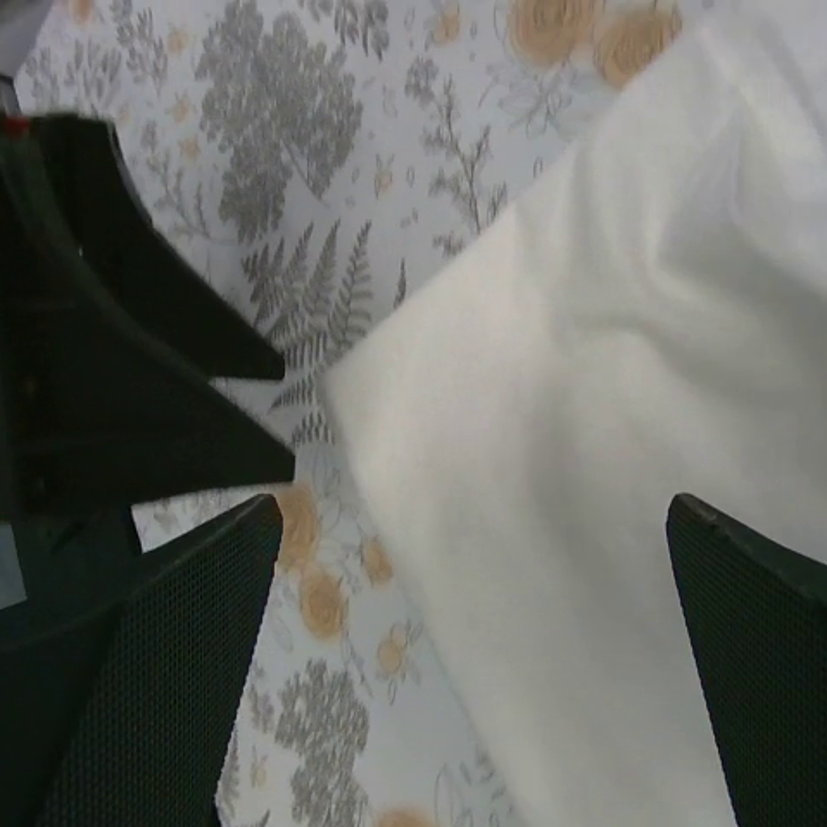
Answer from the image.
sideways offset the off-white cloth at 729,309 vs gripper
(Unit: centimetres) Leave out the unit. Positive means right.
7.7
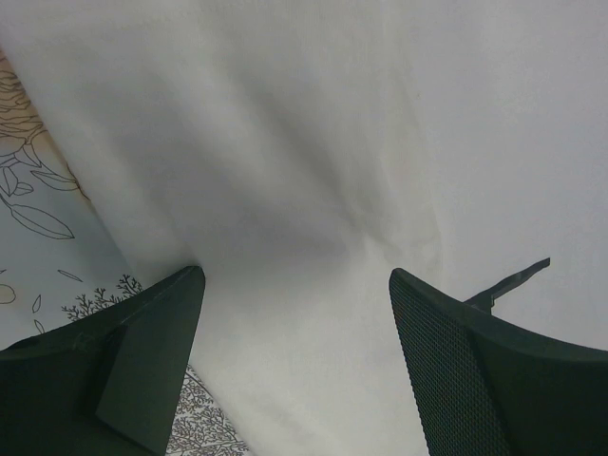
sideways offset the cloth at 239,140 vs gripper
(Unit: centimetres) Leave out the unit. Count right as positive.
-1.9
